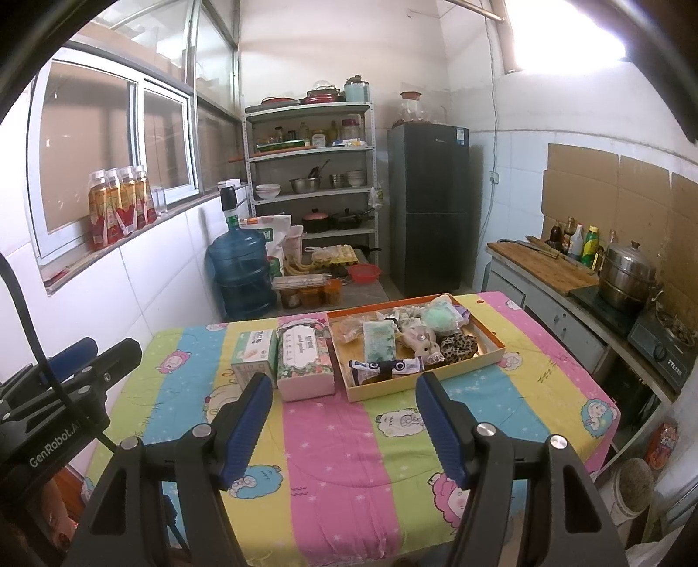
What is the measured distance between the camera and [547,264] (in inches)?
39.14

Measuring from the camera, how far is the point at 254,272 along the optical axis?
1129 mm

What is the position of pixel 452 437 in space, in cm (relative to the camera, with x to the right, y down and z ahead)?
(3.6, 4.5, 7.8)

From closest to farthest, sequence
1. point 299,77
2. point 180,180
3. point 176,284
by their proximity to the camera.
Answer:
1. point 176,284
2. point 180,180
3. point 299,77

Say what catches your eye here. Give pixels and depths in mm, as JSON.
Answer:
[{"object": "floral tissue box", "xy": [303, 364], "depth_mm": 397}, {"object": "table", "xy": [349, 458], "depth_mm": 312}, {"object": "dark printed roll", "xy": [386, 365], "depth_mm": 415}, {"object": "shallow orange tray", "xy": [493, 345], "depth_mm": 457}, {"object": "plush toy", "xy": [421, 343], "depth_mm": 456}, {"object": "green pack", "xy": [380, 343], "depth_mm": 445}]

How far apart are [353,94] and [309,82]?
0.502 meters

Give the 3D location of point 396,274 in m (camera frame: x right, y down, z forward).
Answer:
(0.463, -0.278, 2.408)

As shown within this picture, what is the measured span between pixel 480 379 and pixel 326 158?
224.4 cm

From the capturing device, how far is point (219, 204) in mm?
1237

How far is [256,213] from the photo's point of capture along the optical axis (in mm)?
2104

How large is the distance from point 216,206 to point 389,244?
66.14 inches

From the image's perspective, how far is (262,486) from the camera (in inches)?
10.83

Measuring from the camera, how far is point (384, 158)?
84.49 inches

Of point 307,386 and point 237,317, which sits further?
point 237,317

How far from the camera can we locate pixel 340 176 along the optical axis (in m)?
2.137

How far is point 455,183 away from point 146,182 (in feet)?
6.675

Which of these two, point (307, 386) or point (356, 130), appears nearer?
point (307, 386)

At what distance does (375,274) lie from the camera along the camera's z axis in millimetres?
1438
